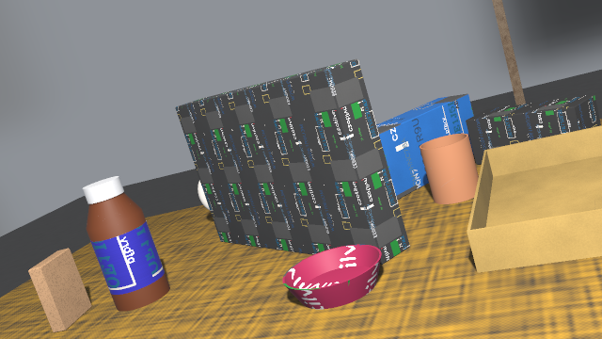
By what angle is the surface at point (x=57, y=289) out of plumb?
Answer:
0°
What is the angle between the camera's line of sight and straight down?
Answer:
79°
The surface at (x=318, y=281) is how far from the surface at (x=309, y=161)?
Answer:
0.088 meters
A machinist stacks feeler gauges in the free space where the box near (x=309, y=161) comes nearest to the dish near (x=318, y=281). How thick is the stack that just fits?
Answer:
0.005 meters
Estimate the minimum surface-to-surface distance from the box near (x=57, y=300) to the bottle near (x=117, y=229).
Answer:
0.030 meters
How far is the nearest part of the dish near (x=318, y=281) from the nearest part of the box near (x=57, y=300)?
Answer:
0.202 meters
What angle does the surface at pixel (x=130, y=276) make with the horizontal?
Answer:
90°
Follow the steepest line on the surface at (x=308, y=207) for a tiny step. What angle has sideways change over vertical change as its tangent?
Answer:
0°
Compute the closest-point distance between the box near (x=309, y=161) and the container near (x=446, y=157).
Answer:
0.082 meters
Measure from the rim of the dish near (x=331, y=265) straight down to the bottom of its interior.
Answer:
0.013 meters
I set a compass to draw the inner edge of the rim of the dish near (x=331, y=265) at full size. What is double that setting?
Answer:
0.066 meters
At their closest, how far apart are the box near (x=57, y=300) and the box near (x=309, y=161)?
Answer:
0.138 meters
